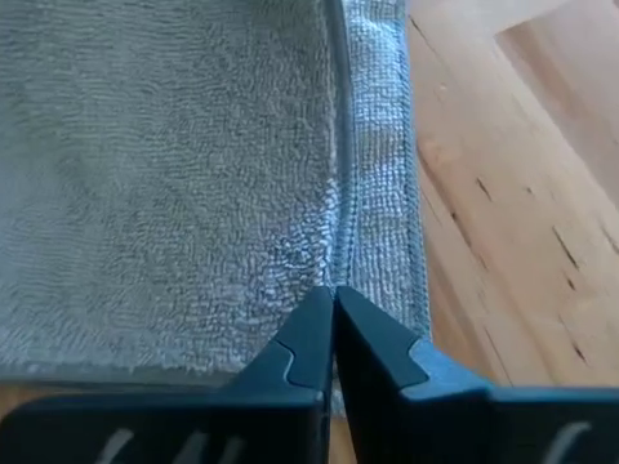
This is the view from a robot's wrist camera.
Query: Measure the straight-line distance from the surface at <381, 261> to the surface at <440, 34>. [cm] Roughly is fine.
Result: 9
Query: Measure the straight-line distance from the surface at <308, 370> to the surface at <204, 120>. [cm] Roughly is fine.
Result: 12
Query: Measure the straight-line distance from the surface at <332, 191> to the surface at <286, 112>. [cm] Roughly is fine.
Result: 4
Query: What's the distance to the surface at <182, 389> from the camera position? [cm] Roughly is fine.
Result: 13
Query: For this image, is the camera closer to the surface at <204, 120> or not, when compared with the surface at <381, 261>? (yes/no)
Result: No
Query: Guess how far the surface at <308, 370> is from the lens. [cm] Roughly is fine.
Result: 6
